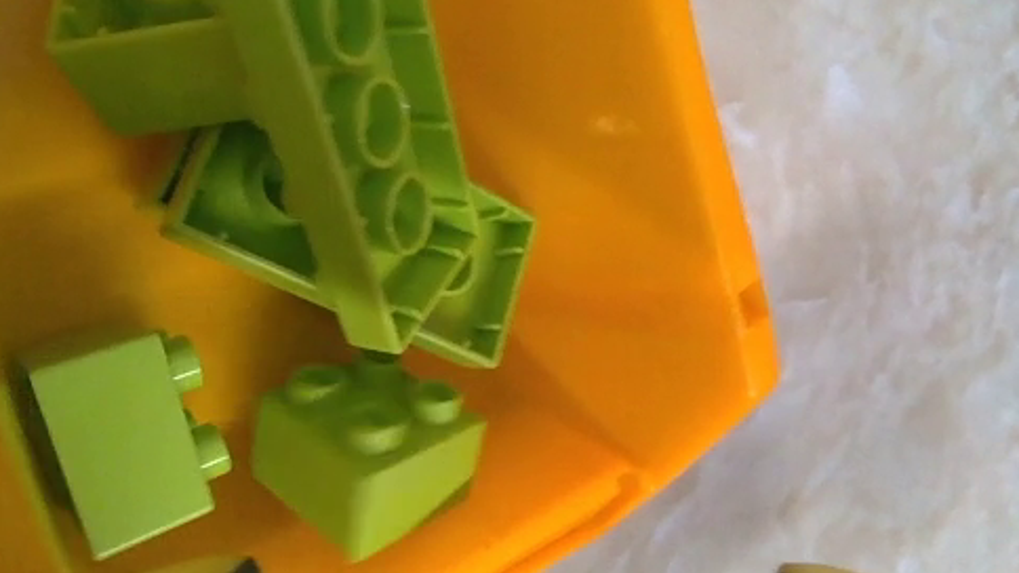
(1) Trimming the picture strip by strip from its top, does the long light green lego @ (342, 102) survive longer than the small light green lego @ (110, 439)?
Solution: No
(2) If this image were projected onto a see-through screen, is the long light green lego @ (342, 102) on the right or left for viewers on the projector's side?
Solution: Left
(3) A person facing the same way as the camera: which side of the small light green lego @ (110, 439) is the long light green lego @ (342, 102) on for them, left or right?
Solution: Right
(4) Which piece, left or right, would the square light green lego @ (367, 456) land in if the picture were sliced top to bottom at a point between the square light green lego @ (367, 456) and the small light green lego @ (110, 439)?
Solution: Right
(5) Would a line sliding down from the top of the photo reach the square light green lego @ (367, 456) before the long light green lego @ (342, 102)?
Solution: No
